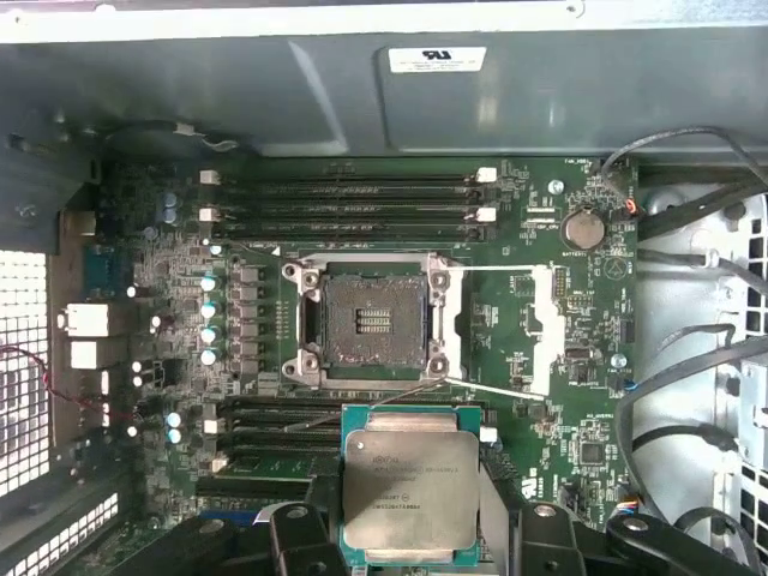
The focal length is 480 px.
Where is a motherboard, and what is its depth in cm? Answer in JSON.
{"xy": [294, 291], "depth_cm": 26.9}
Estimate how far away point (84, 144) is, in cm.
22.3
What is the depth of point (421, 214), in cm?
26.0
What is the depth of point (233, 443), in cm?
26.6
